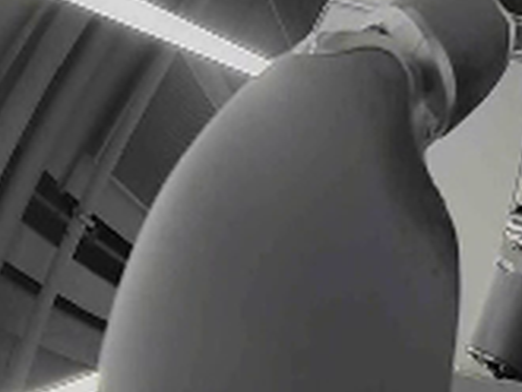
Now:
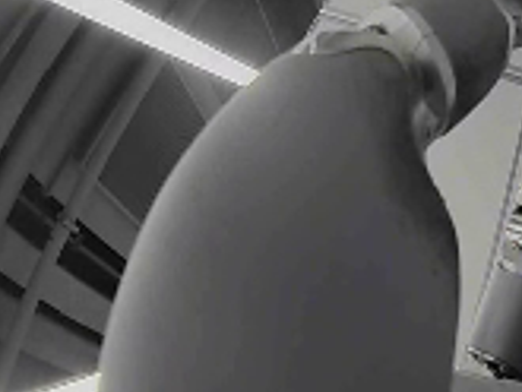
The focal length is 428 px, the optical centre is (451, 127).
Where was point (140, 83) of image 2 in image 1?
[152, 77]
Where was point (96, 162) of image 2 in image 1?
[110, 157]
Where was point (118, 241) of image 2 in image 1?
[132, 235]
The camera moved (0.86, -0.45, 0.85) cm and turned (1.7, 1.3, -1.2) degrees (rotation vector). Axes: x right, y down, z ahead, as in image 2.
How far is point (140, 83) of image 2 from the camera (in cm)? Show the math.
Match in image 1: (152, 77)
Lens distortion: too large to triangulate
Estimated depth ≈ 176.8 cm
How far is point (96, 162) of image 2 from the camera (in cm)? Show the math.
Match in image 1: (110, 157)
Lens distortion: too large to triangulate
Estimated depth ≈ 161.0 cm
